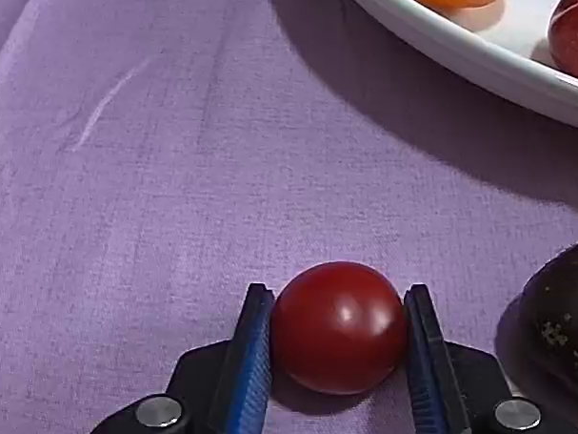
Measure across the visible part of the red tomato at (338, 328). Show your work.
Real size: about 2.8 cm
Edge pixels: (338, 261), (338, 396)
Size in the image = 396 - 261 = 135 px
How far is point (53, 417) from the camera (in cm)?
10.9
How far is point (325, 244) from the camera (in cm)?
14.5
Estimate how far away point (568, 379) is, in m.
0.112
